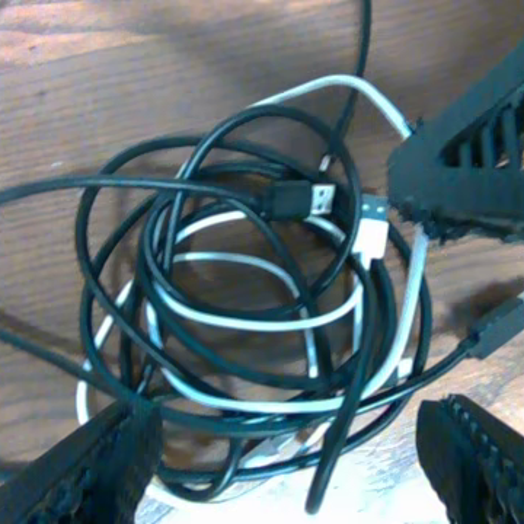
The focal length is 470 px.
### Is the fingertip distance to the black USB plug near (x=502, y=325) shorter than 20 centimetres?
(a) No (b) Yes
(b) Yes

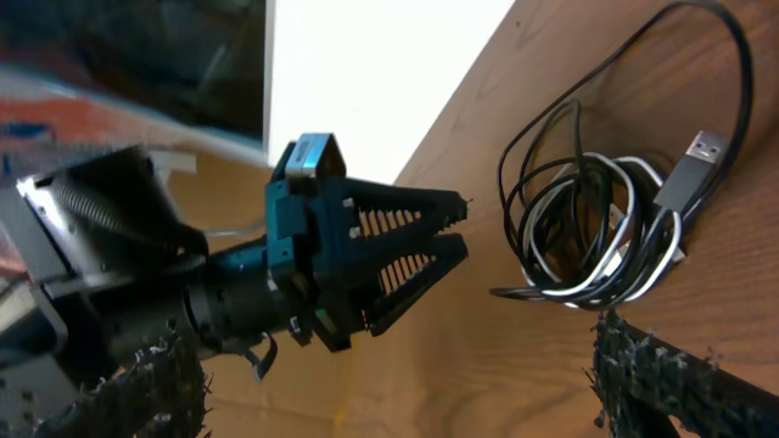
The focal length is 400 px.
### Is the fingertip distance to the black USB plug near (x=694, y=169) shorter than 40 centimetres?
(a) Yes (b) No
(a) Yes

